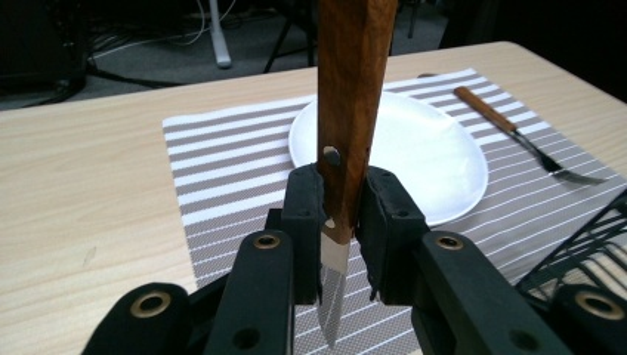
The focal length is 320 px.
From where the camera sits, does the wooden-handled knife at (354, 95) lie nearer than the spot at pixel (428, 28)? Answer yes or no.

yes

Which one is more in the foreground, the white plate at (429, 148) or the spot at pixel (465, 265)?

the spot at pixel (465, 265)

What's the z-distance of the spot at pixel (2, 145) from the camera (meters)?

0.312 m

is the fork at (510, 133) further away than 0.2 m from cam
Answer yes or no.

yes

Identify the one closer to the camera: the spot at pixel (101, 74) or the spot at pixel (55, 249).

the spot at pixel (55, 249)

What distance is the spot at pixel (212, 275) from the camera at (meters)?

0.238 m

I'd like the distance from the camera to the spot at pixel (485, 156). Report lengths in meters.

0.358 m

